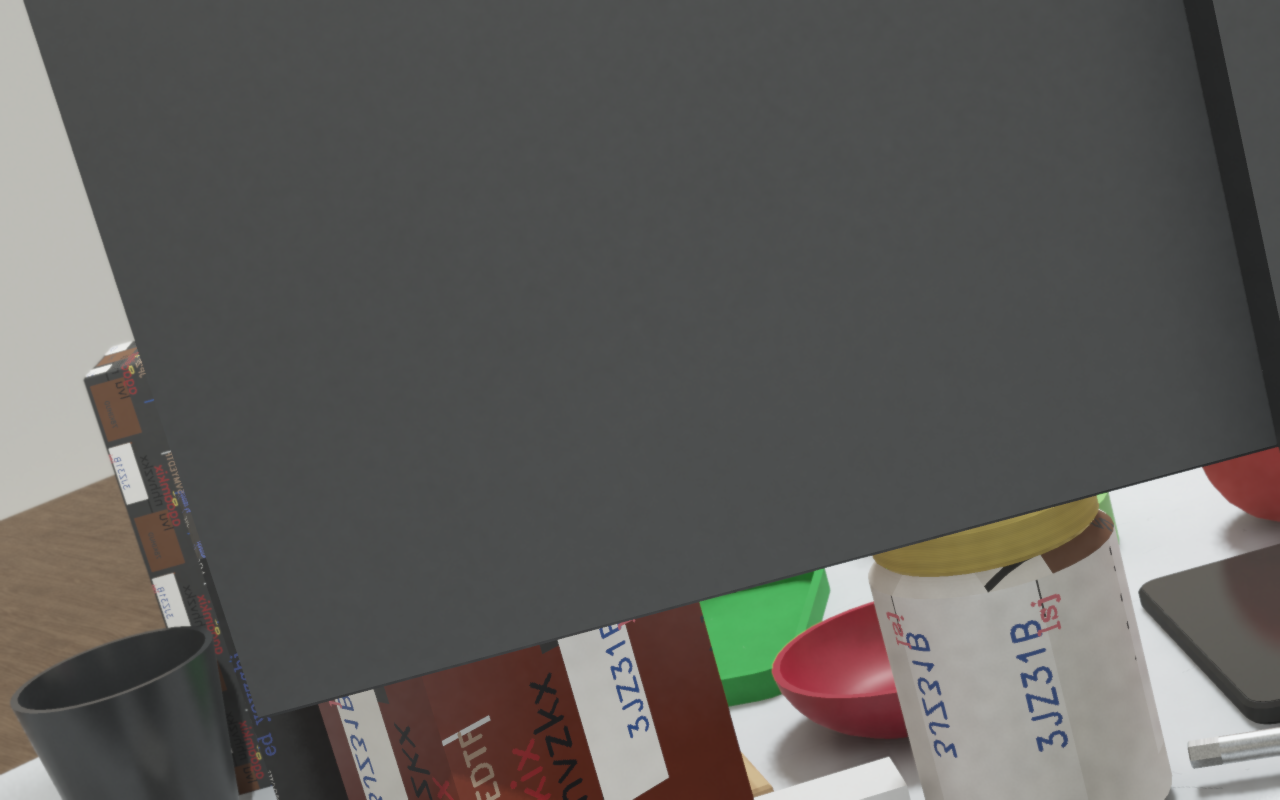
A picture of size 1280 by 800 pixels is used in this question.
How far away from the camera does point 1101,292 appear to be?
53.4 cm

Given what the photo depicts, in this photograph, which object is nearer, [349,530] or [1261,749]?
[349,530]

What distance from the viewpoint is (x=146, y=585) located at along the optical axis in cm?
426.8

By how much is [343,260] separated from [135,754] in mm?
382

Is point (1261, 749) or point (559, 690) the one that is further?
point (1261, 749)

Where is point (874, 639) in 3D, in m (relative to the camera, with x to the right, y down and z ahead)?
(0.092, 0.094, 0.867)

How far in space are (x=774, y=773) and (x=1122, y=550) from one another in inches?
8.42

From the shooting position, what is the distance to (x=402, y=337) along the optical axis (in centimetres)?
53.1

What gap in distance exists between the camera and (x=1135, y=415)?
1.773ft

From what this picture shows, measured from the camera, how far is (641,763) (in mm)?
629

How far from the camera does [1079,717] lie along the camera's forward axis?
671mm

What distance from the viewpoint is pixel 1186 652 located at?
0.810 meters

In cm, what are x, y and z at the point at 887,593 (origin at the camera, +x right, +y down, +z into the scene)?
(7.6, 6.0, 68.3)

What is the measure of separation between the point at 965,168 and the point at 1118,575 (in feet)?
0.662

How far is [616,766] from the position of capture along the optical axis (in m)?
0.623

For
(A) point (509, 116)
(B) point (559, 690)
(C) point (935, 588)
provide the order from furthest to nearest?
(C) point (935, 588) > (B) point (559, 690) > (A) point (509, 116)

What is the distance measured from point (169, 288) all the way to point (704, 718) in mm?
211

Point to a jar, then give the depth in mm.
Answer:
(1022,661), 665 mm
